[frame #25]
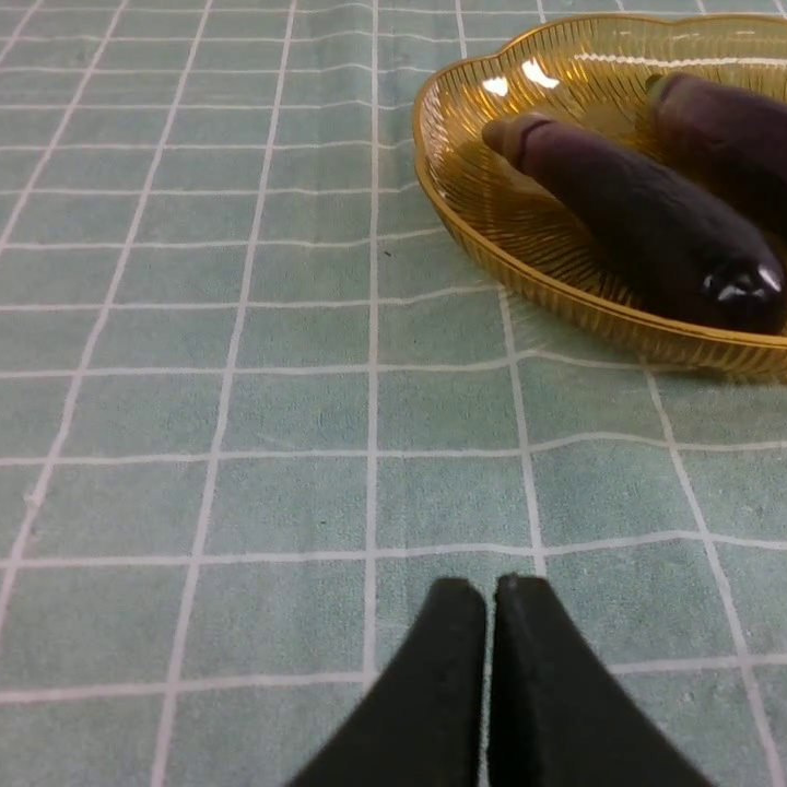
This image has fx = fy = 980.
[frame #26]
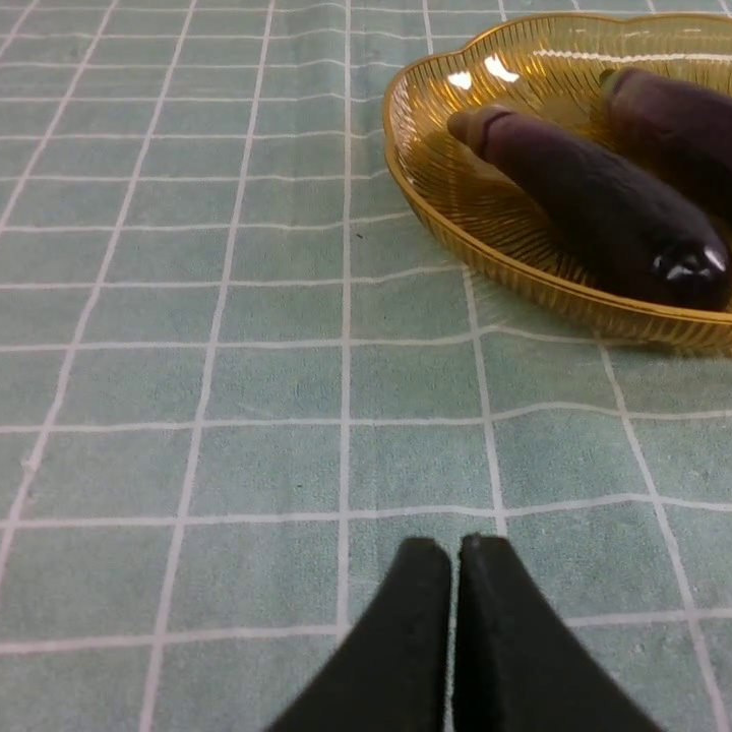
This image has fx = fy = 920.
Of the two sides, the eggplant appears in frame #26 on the right.
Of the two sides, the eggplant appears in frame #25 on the right.
